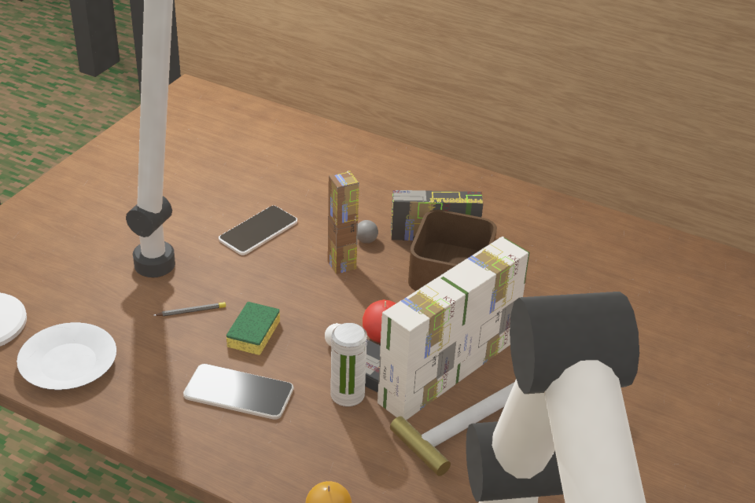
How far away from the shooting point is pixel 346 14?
7.300 ft

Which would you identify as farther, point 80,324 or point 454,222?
point 454,222

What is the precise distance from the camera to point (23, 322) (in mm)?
1838

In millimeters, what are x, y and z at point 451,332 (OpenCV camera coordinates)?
(112, 122, 1688)

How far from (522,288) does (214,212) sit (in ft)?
2.119

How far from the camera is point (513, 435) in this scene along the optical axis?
1.283 meters

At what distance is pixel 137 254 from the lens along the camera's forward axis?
1955mm

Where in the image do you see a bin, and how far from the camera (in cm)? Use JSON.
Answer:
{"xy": [446, 244], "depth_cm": 206.3}

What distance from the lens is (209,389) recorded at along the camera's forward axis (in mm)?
1741

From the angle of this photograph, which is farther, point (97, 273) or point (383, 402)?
point (97, 273)

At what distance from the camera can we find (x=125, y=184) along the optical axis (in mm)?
2180

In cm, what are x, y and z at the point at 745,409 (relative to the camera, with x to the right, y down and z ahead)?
(58.0, 24.9, 176.0)

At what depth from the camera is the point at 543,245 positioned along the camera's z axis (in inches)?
81.69

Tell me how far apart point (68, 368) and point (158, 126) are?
16.11 inches

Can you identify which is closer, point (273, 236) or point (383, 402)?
point (383, 402)

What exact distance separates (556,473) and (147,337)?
773 millimetres

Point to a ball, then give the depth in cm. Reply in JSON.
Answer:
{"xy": [367, 231], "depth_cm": 203.2}

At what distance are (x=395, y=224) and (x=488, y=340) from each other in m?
0.351

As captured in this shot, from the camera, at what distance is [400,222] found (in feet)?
6.708
